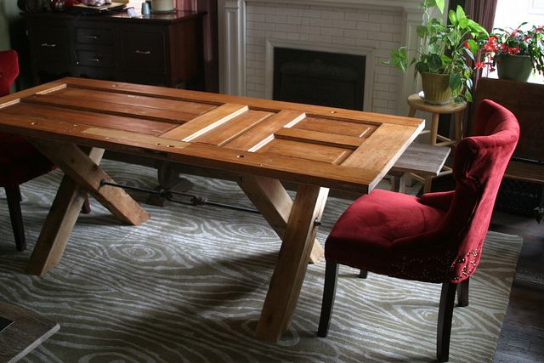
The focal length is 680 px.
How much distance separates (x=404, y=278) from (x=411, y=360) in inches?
12.8

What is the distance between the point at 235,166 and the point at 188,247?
3.54 feet

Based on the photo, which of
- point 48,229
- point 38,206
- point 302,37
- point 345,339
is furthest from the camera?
point 302,37

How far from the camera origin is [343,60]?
4395 millimetres

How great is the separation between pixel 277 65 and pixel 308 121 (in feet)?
6.21

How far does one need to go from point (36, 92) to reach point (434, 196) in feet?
6.00

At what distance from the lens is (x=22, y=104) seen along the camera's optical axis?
294cm

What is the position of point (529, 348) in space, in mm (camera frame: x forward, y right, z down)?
(2549, 958, 624)

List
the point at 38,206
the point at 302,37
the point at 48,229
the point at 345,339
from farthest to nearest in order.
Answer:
the point at 302,37, the point at 38,206, the point at 48,229, the point at 345,339

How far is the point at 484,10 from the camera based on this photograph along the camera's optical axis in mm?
3953

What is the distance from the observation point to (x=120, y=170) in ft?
13.7

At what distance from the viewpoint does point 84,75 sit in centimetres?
469

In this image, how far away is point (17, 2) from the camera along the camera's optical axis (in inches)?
189

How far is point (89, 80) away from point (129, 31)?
1.14m

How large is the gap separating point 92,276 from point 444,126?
239 cm

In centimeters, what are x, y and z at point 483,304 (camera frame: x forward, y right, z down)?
(279, 86, 50)

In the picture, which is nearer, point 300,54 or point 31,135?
point 31,135

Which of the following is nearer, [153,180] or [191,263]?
[191,263]

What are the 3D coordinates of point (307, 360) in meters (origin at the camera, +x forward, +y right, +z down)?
(2.42, 0.12, 0.63)

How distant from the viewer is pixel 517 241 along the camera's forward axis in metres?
3.36

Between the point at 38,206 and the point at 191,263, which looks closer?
the point at 191,263

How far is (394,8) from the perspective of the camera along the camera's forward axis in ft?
13.5

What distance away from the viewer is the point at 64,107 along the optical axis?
2.90 meters
